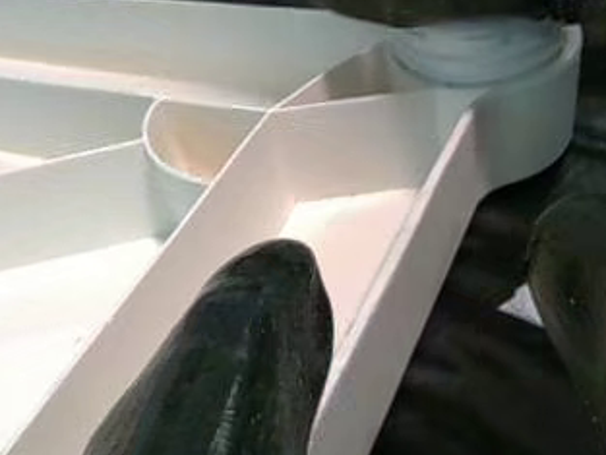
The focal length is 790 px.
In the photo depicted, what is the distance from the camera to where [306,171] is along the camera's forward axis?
20.6 cm

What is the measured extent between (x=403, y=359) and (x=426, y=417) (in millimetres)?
13

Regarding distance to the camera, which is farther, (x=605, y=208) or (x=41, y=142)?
(x=41, y=142)

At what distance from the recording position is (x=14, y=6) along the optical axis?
0.264 metres

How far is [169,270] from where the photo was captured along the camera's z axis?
0.560 ft

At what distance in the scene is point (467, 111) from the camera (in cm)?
19.1

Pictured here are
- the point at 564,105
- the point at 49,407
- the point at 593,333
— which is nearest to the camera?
the point at 593,333

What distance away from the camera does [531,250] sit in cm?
10.1

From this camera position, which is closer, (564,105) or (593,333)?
(593,333)

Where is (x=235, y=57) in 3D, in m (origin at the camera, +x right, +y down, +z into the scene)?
(-0.020, -0.052, 0.240)

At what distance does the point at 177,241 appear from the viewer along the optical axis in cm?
17.3

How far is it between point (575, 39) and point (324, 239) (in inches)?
3.31

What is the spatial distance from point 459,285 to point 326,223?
3.7 centimetres

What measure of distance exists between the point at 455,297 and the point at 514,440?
41mm

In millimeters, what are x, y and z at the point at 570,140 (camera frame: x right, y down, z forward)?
(75, -24, 216)

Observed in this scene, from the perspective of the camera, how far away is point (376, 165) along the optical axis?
0.669 ft

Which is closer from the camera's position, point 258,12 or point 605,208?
point 605,208

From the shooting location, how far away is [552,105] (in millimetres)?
199

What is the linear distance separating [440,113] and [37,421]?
0.116 meters

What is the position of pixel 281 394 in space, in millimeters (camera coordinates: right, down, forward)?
(-2, 15, 73)

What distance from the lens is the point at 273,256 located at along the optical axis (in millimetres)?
91

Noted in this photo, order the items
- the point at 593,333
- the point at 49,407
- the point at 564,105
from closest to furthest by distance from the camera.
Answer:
the point at 593,333 → the point at 49,407 → the point at 564,105
